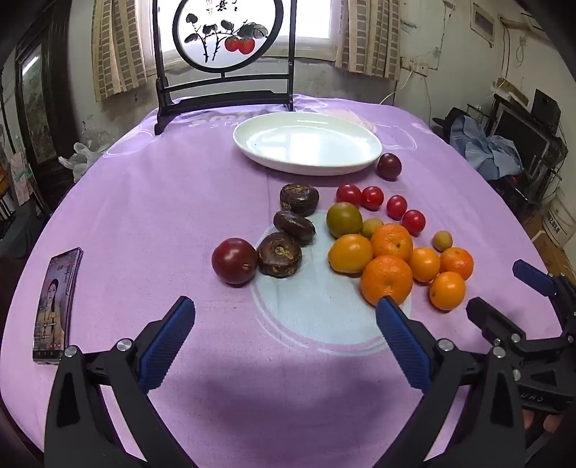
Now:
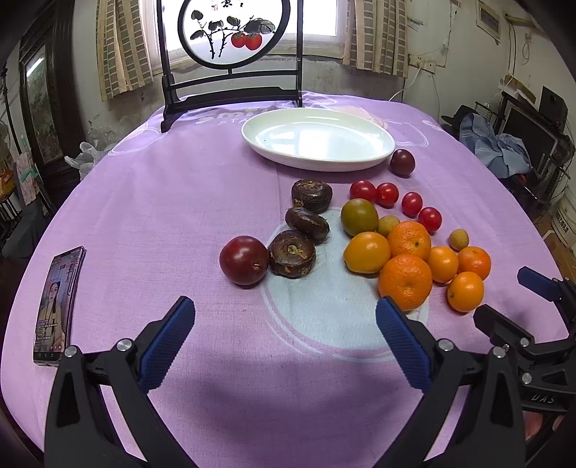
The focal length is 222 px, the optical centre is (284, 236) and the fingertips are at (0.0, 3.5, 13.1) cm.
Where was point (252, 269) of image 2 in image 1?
[242, 269]
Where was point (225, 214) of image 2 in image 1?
[217, 217]
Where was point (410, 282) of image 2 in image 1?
[390, 280]
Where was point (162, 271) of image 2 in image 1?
[158, 272]
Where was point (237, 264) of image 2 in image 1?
[228, 264]
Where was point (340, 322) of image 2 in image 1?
[325, 318]
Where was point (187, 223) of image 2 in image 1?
[181, 225]
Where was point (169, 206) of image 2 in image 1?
[164, 209]
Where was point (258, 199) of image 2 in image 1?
[248, 202]
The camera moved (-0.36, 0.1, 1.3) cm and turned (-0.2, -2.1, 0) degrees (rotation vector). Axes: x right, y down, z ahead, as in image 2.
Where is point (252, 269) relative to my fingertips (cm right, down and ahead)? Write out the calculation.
Same point in image 1: (242, 269)
Lens distortion: small
Without the rotation = (242, 269) rotated by (0.2, 2.1, 0) degrees = (250, 268)
Shift in x = 250 - 252 = -2 px, too small to triangulate
Depth ≈ 16.7 cm
Right of the camera = (x - centre x) × depth / focal length = (252 - 284) × 16.7 / 222 = -2.4 cm
Down from the camera = (y - centre y) × depth / focal length = (269 - 236) × 16.7 / 222 = 2.5 cm
From the fingertips = (right, down, depth) - fingertips = (-2.4, 2.5, 16.7) - (0.0, 3.5, 13.1) = (-2.4, -1.0, 3.6) cm
Between the fingers? no
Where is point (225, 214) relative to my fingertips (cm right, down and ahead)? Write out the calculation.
Same point in image 1: (217, 217)
Lens distortion: small
Without the rotation = (217, 217) rotated by (0.2, 2.1, 0) degrees = (226, 216)
Shift in y = 216 - 214 = 2 px, too small to triangulate
Depth ≈ 24.1 cm
Right of the camera ≈ -6.6 cm
Down from the camera ≈ -2.5 cm
From the fingertips = (right, down, depth) - fingertips = (-6.6, -2.5, 24.1) - (0.0, 3.5, 13.1) = (-6.6, -6.0, 11.0) cm
Between the fingers? no
